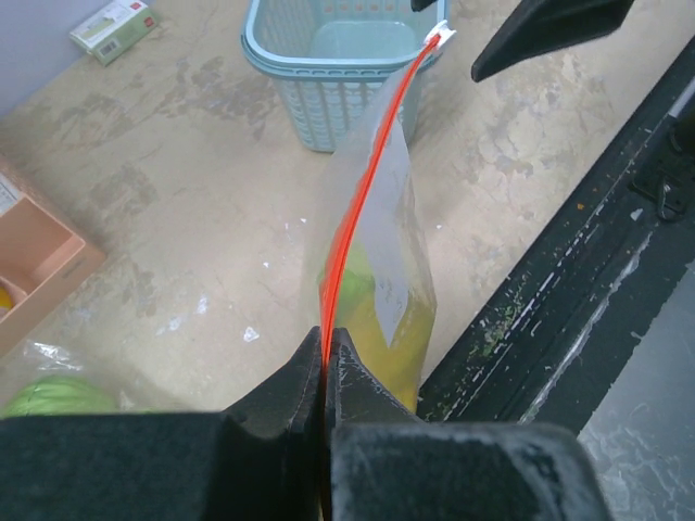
Prompt: Tell me the distance between pixel [439, 356] and pixel [188, 317]. In cm, please. Answer in a sentence.
Response: The distance is about 28.8 cm.

Prompt: If I'm looking through this camera, how far away is pixel [105, 186] in cm? Tell me briefly.
Response: Roughly 56.2 cm from the viewpoint.

Prompt: Relative to the camera, is pixel [433, 368] nearer than pixel [32, 42]?
Response: yep

Prompt: Has pixel [439, 356] got more than 20 cm of space between it and the camera?
Response: yep

Prompt: Say which is nearer to the lens: pixel [584, 63] or pixel [188, 317]. Answer in a sentence.
Response: Pixel [188, 317] is the nearer one.

